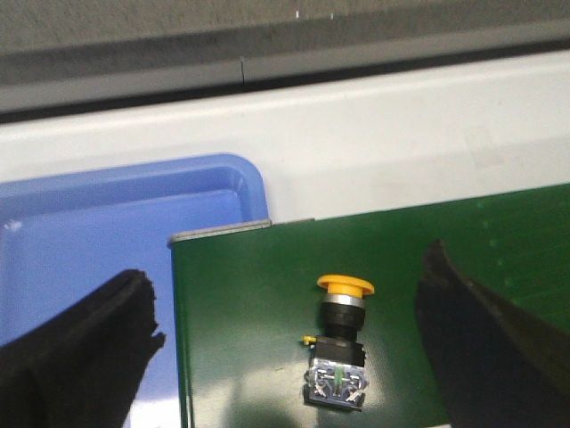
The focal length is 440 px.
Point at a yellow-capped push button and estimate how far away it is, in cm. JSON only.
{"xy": [339, 284], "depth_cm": 28.5}
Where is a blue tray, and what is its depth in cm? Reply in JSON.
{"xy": [74, 229], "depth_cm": 38.7}
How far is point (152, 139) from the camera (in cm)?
42.0
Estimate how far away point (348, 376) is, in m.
0.261
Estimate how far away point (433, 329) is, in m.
0.104
